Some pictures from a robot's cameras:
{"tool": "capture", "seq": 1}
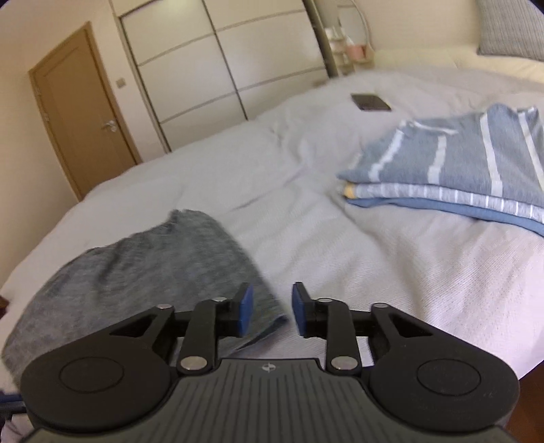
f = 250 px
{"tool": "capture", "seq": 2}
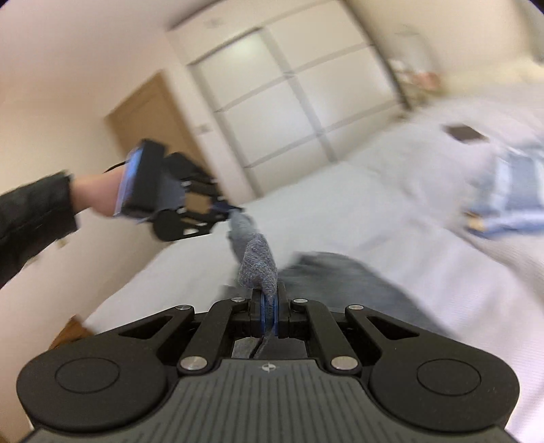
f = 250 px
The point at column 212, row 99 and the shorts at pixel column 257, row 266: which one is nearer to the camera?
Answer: The shorts at pixel column 257, row 266.
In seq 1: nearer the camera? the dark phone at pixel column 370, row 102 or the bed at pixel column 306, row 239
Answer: Closer: the bed
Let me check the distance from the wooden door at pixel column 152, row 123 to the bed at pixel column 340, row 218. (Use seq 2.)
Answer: I'd say 286.8 cm.
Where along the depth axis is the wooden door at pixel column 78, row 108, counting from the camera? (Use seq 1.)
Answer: Roughly 199.3 cm.
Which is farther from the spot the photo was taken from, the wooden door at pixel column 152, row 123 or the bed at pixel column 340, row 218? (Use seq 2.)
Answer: The wooden door is more distant.
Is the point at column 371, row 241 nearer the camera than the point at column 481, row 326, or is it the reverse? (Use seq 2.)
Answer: The point at column 481, row 326 is the nearer one.
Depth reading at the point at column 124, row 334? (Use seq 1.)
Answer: About 7.1 cm.
